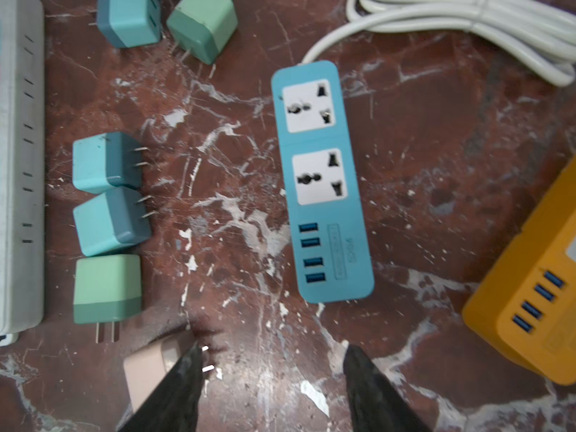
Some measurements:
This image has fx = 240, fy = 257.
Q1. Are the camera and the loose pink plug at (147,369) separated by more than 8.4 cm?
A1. Yes

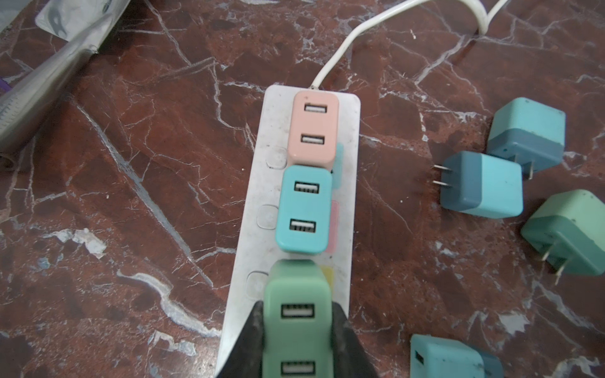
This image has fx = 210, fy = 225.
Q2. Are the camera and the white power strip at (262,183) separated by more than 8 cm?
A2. Yes

